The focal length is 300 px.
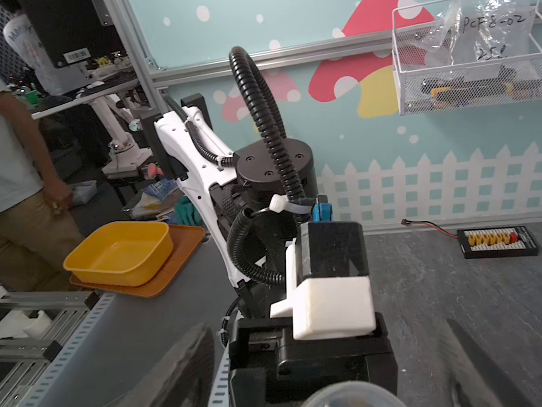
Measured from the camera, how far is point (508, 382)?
2.55 inches

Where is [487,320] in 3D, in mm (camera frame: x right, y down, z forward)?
(389, 195, 503)

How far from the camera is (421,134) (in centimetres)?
62.0

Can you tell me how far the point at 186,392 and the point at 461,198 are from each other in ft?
2.530

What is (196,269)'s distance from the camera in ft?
2.601

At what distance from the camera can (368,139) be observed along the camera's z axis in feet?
2.160

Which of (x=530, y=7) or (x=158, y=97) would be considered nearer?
(x=530, y=7)

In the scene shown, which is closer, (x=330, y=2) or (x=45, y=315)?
(x=330, y=2)

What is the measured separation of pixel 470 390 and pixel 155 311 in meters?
0.738

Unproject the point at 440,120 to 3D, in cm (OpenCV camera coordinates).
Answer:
(36.5, -16.8, 59.1)

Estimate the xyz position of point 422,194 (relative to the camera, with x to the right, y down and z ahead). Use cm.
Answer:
(37.9, -2.0, 70.1)

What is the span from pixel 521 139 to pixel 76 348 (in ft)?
3.368

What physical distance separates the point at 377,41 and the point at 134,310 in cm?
74.6

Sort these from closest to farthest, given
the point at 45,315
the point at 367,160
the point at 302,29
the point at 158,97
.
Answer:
1. the point at 302,29
2. the point at 367,160
3. the point at 158,97
4. the point at 45,315

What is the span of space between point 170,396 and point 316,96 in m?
0.624

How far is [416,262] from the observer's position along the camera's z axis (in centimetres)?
63.3

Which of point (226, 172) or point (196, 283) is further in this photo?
point (196, 283)

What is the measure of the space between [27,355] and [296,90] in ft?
2.430

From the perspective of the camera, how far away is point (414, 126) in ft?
2.012

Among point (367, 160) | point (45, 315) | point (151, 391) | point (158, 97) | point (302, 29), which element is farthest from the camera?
point (45, 315)

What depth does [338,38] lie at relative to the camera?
56.8 centimetres

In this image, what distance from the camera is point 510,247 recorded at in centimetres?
57.6

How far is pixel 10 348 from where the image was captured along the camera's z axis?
28.91 inches
